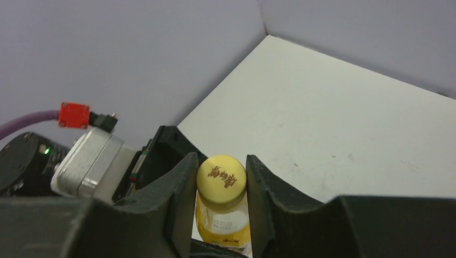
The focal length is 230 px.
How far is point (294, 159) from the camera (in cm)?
60.0
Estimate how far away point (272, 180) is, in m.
0.10
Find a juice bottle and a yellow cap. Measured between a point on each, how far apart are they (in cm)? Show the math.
Juice bottle: pixel (222, 208), depth ~ 13.1 cm
Yellow cap: pixel (220, 176), depth ~ 13.1 cm
Difference in the image plane ~ 1.8 cm
Depth difference = 13.1 - 13.1 = 0.0 cm
Distance = sqrt(difference in the image plane**2 + depth difference**2) = sqrt(1.8**2 + 0.0**2) = 1.8 cm
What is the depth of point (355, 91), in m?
0.64
